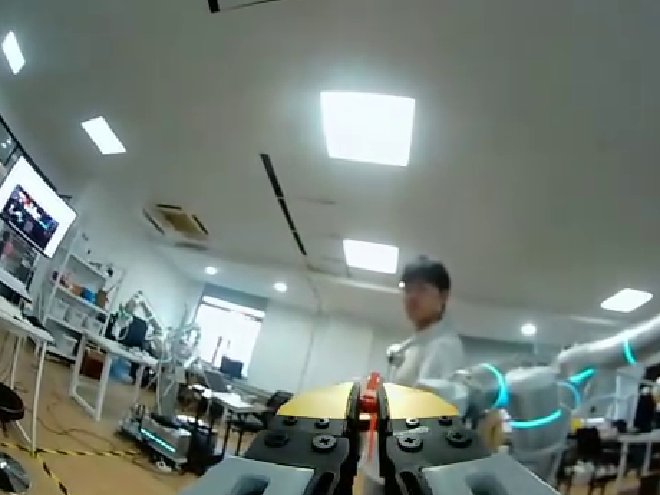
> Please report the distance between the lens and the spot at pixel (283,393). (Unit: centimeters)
282 centimetres
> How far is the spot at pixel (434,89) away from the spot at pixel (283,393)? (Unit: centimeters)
294 centimetres
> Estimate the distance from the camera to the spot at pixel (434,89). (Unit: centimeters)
152 centimetres
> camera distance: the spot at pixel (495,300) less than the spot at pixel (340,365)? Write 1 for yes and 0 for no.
1
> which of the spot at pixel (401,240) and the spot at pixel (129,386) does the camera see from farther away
the spot at pixel (129,386)
